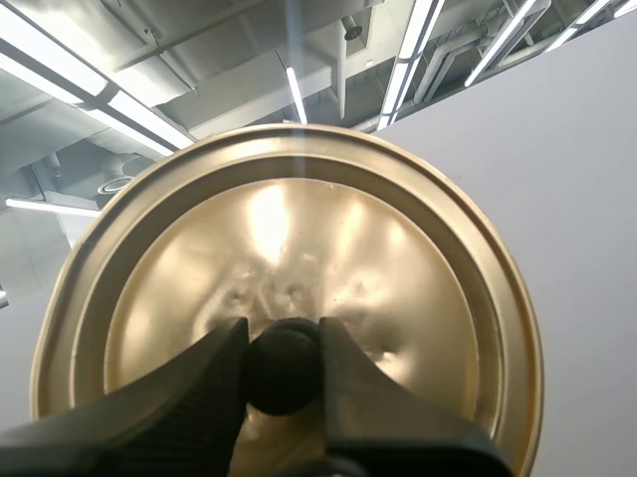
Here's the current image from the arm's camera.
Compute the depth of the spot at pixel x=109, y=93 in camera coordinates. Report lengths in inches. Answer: 53.4 in.
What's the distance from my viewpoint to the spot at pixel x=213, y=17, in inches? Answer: 82.3 in.
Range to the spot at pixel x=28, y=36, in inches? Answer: 39.6 in.
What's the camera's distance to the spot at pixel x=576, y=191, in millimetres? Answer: 370 mm.
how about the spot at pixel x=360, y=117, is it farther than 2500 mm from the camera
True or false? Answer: True.
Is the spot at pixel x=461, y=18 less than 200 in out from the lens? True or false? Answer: True.
